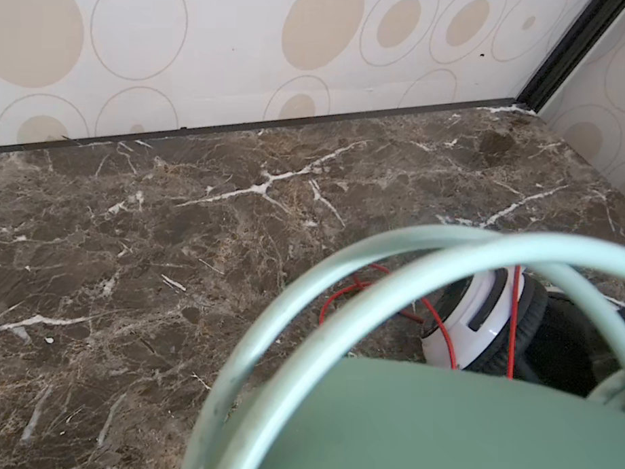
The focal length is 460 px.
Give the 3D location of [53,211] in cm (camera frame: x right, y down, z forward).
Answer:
(-24.9, -2.3, 39.7)

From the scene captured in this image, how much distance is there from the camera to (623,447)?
0.079 m

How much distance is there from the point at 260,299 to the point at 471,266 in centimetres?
34.8

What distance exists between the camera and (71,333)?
0.330 meters

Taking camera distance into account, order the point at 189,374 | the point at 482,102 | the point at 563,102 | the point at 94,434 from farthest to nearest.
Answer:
1. the point at 563,102
2. the point at 482,102
3. the point at 189,374
4. the point at 94,434

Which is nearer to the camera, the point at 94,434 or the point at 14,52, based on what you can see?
the point at 94,434

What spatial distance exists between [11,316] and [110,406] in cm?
11.1

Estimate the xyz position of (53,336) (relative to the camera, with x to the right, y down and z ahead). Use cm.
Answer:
(-20.6, 7.6, 32.3)

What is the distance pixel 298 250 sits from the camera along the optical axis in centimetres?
47.8

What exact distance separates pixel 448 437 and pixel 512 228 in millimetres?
572

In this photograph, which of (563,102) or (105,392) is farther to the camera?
(563,102)

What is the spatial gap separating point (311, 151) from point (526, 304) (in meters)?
0.294

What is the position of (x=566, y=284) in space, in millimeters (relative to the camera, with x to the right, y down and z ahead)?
(58, 12, 129)

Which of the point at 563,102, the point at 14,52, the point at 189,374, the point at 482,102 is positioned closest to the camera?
the point at 189,374

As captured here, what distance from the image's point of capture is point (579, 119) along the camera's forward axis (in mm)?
846

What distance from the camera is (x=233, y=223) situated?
470 millimetres

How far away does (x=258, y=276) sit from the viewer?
438mm

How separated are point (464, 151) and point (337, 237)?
0.880ft

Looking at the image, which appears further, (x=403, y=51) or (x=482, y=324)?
(x=403, y=51)

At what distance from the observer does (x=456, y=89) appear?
0.799 metres

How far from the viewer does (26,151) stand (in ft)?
1.418

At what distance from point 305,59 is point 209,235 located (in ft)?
0.895

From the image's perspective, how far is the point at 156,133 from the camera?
1.733 feet
